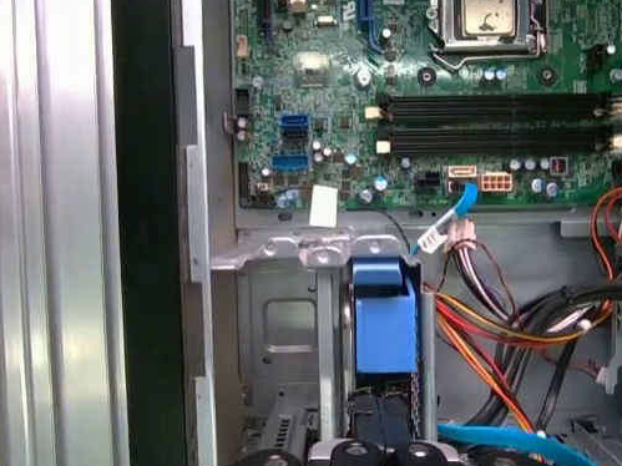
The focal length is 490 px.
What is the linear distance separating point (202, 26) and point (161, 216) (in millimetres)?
65

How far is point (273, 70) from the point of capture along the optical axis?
316 millimetres

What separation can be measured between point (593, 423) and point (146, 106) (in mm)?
342

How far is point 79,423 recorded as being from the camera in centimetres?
35.2

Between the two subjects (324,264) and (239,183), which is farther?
(239,183)

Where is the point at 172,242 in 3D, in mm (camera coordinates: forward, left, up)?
(163, 45, -3)

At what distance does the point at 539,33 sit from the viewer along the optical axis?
30.1 centimetres

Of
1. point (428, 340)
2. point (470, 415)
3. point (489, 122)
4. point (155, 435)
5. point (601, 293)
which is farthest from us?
point (470, 415)

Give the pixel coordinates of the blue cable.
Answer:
(525, 441)

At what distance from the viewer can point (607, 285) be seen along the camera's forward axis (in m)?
0.26

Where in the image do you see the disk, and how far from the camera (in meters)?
(384, 318), 0.176 meters

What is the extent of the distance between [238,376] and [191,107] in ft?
0.68

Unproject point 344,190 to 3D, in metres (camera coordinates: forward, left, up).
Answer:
(0.317, -0.022, 0.028)

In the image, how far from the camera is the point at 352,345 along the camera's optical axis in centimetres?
18.0

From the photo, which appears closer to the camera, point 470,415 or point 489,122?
point 489,122

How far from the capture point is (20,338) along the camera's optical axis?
1.153 feet

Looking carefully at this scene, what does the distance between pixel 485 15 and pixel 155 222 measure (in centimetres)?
24.9

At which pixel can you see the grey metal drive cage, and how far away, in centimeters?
[277, 338], 33.9 centimeters

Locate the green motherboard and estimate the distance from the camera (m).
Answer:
[463,89], 0.309 m

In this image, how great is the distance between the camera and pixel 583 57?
0.30 metres

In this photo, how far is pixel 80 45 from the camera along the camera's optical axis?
340 mm
